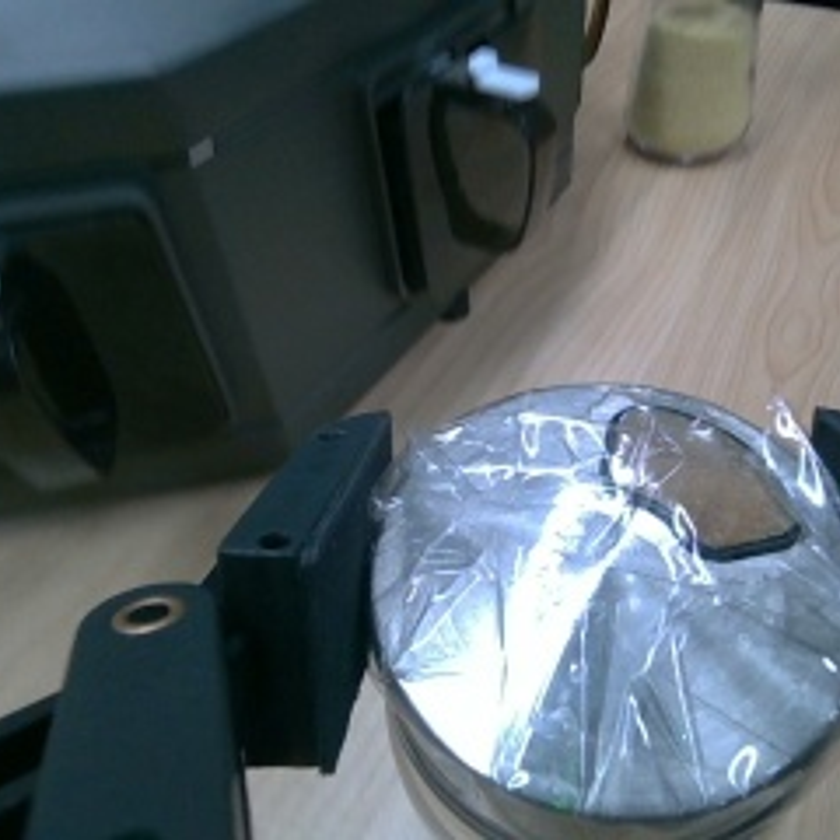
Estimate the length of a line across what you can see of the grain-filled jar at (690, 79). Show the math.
Actual size ≈ 7.0 cm
Edge pixels: (635, 75), (753, 85)
Size in the image = √((753 - 635)² + (85 - 75)²) = 118 px
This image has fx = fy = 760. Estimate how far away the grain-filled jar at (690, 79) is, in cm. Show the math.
Distance = focal length × actual size / size in the image = 760 × 7.0 / 118 = 45.1 cm
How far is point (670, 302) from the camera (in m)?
0.389
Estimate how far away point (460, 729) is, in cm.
7.0
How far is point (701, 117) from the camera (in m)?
0.455
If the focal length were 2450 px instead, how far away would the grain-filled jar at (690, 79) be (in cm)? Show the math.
Distance = focal length × actual size / size in the image = 2450 × 7.0 / 118 = 145.3 cm
